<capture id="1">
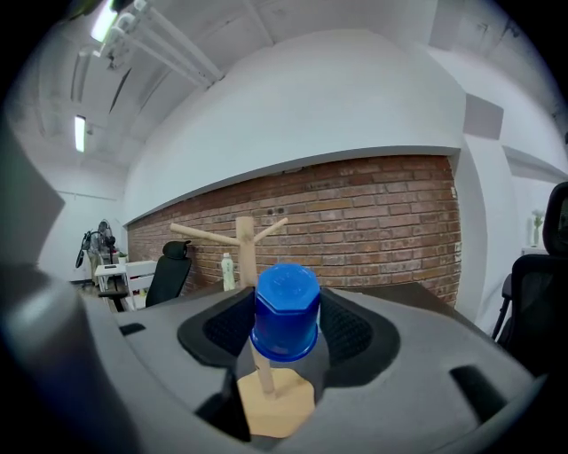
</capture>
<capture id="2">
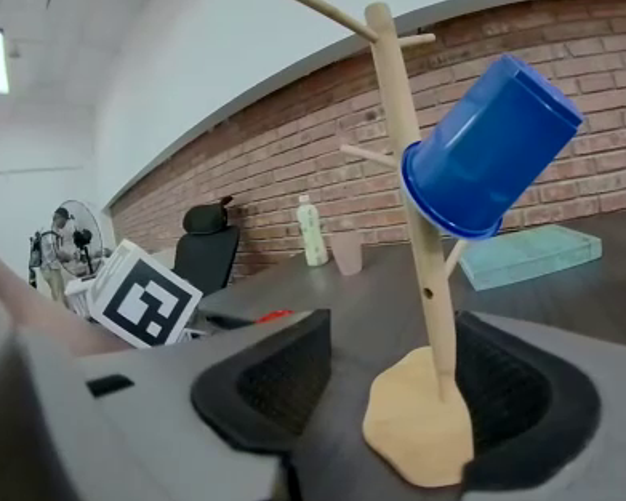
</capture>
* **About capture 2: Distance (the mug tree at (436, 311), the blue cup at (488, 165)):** 117 millimeters.
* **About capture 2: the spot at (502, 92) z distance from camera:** 58 millimeters.
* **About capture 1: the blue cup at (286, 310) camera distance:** 91 millimeters.
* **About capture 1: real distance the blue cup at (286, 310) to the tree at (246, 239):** 90 millimeters.
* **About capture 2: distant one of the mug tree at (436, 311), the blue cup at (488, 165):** The mug tree.
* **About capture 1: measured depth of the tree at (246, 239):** 152 millimeters.
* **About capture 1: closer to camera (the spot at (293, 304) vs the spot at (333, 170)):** The spot at (293, 304).
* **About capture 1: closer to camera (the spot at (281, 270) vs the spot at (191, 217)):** The spot at (281, 270).
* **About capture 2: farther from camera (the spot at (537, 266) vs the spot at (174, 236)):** The spot at (174, 236).
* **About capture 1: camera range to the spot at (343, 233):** 658 millimeters.
